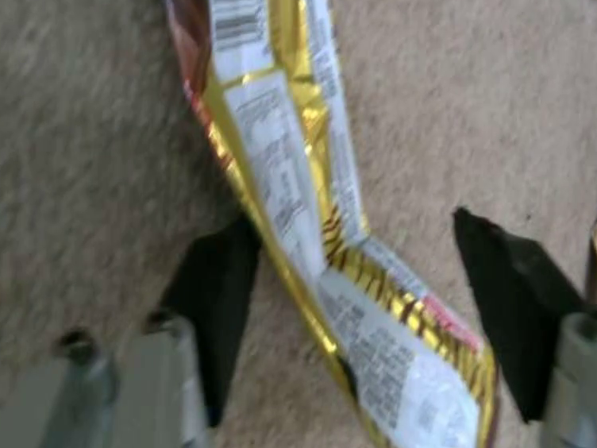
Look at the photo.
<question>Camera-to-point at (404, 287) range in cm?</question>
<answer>Approximately 13.9 cm</answer>
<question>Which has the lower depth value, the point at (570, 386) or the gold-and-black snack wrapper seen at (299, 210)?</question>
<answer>The point at (570, 386)</answer>
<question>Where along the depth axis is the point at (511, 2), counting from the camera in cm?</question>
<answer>Approximately 24.0 cm</answer>
